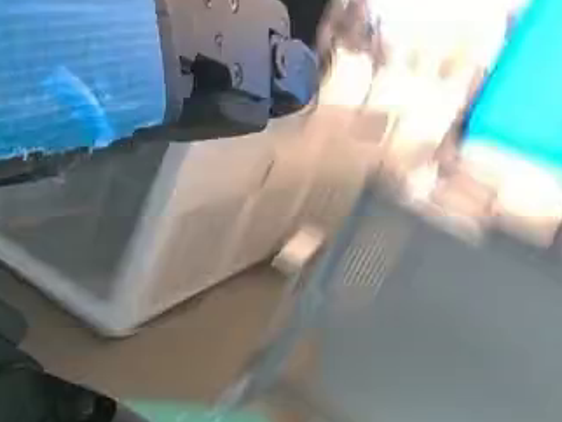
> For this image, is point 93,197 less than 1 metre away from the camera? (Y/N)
N.
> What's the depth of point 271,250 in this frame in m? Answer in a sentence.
From where the picture was taken, point 271,250 is about 2.85 metres away.
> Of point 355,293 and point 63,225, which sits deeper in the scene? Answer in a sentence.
Between point 355,293 and point 63,225, the object deeper in the scene is point 63,225.
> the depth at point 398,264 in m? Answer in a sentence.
Point 398,264 lies at roughly 1.03 metres from the camera.
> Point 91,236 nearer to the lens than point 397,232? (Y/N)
N.
